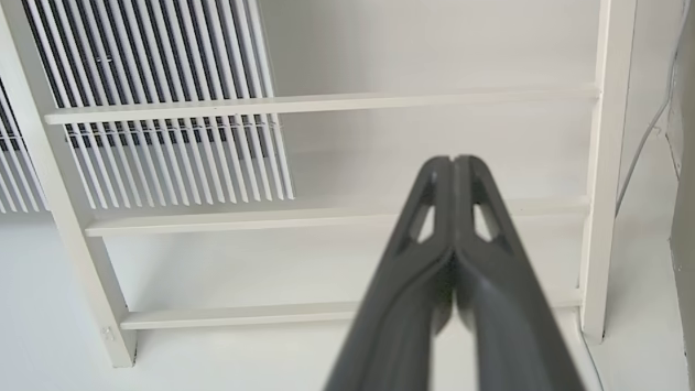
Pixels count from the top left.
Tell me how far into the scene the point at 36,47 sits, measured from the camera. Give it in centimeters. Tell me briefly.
Maybe 84.1 centimetres.
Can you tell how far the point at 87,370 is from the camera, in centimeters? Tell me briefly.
Roughly 109.8 centimetres.
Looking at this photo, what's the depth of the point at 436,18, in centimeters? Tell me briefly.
Around 92.7 centimetres.
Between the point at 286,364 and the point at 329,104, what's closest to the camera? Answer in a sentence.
The point at 329,104 is closer to the camera.
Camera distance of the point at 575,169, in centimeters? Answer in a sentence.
Its depth is about 101.3 centimetres.
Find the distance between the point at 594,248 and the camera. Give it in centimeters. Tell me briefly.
Approximately 82.9 centimetres.
